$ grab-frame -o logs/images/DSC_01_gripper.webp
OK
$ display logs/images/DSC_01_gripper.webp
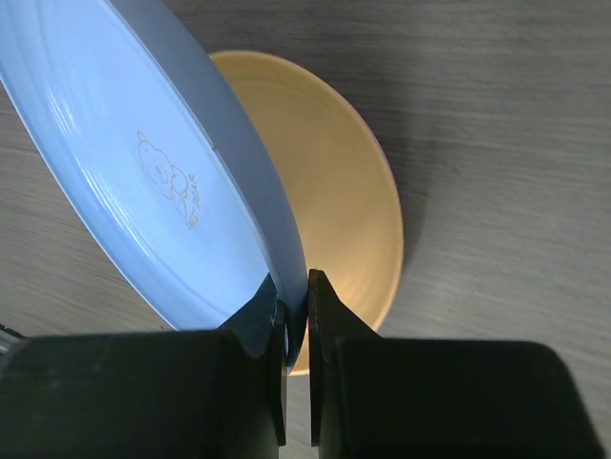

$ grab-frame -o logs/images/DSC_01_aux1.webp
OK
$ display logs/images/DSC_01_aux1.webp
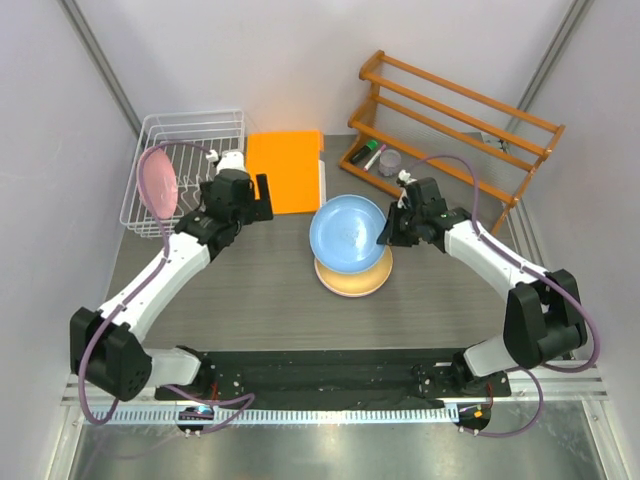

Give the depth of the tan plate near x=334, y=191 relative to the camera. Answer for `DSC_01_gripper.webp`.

9.0 in.

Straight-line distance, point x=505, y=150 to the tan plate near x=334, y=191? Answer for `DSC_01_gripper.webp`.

3.7 in.

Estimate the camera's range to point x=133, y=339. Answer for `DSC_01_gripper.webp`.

1.4 in.

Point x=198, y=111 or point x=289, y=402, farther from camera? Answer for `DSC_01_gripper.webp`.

Point x=289, y=402.

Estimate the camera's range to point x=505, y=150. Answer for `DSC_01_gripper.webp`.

7.5 in.

